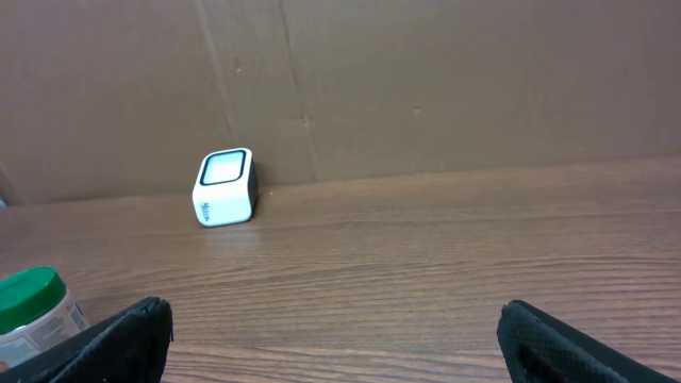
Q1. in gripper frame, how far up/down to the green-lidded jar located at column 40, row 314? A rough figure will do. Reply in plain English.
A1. The up/down move of the end effector in its own frame that lines it up with the green-lidded jar located at column 40, row 314 is 16 centimetres down.

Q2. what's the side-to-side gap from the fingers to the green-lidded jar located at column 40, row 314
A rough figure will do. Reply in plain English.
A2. The lateral offset of the green-lidded jar located at column 40, row 314 from the gripper fingertips is 28 centimetres to the left.

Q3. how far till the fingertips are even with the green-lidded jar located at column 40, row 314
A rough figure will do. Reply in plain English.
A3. The forward offset of the green-lidded jar located at column 40, row 314 from the gripper's fingertips along the tool axis is 17 centimetres.

